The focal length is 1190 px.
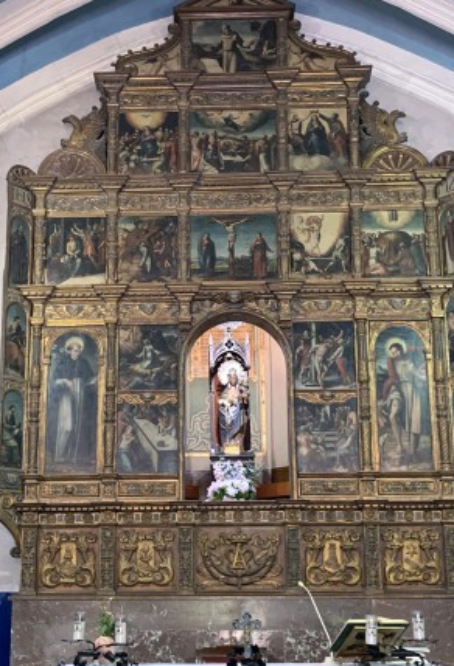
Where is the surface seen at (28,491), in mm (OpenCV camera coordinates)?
(-1713, 1362, 10432)

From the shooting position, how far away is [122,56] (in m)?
11.4

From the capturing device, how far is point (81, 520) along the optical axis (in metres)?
10.4

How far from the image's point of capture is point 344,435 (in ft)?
34.6

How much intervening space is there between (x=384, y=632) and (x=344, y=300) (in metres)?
3.95

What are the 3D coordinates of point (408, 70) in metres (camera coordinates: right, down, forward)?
(1.80, -2.61, 11.63)

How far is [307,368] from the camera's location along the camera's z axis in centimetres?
1069

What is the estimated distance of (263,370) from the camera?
452 inches

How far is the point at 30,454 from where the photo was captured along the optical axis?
10530 millimetres

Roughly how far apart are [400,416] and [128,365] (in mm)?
2461

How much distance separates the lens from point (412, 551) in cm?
1034

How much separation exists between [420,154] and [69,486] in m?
4.47

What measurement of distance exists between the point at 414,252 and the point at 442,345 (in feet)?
3.03

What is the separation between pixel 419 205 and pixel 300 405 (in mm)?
2200

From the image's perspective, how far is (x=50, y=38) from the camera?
11.4 m

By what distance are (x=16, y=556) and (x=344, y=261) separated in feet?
12.8

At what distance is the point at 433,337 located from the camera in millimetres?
10692

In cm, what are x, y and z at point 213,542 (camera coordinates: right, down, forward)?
(-11, 179, 1039)
